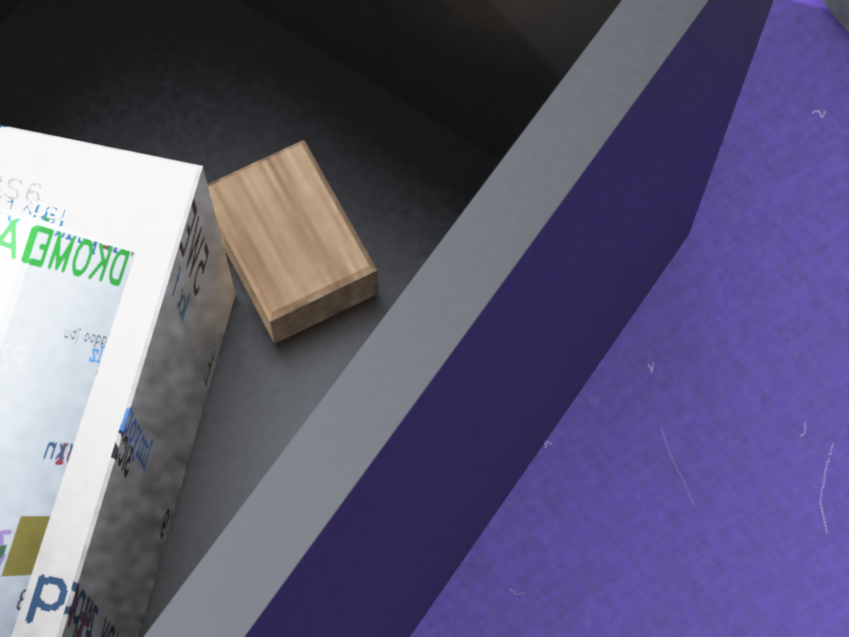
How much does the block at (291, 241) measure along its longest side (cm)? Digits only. 4.3
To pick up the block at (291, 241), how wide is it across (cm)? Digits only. 3.1
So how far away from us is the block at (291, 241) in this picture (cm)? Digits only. 42.4
